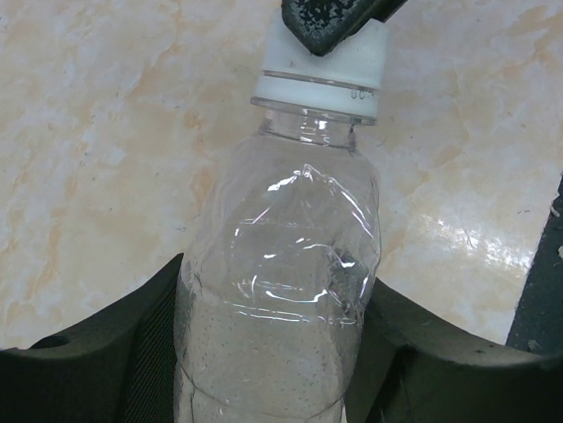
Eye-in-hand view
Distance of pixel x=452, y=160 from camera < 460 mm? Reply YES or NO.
YES

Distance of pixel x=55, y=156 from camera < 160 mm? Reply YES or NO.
NO

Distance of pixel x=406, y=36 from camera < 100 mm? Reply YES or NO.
NO

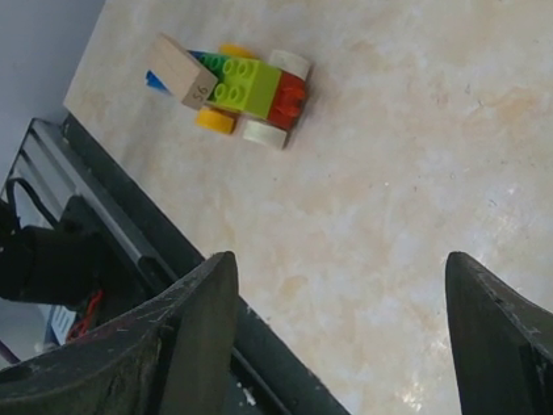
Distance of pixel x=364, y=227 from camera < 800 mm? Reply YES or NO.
YES

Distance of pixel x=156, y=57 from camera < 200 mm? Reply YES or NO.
NO

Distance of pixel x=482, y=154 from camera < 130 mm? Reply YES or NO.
NO

